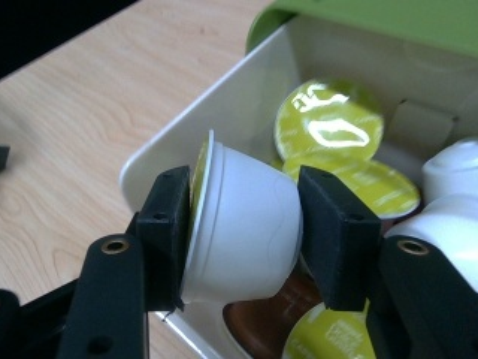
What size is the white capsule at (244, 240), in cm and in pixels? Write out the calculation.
True span ~ 3.8 cm
Opposite edges: (234, 301), (259, 161)
Apparent span = sqrt((259 - 234)**2 + (301 - 161)**2) = 142 px
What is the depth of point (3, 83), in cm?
37.6
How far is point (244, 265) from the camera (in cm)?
7.9
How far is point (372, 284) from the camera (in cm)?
7.2
